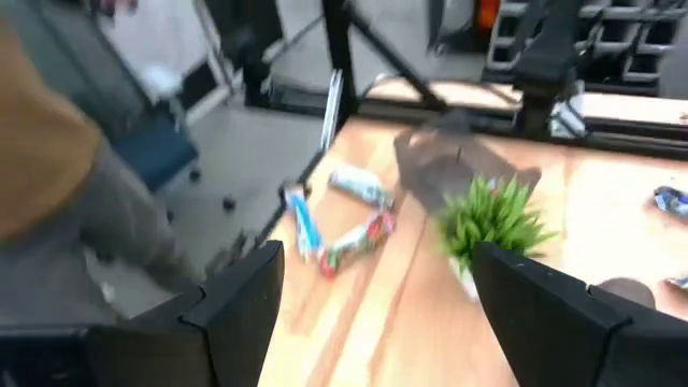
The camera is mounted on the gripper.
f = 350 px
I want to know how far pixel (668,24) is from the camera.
65.6 inches
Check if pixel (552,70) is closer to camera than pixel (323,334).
no
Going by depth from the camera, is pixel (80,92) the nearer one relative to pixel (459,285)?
no
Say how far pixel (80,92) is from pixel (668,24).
106.6 inches
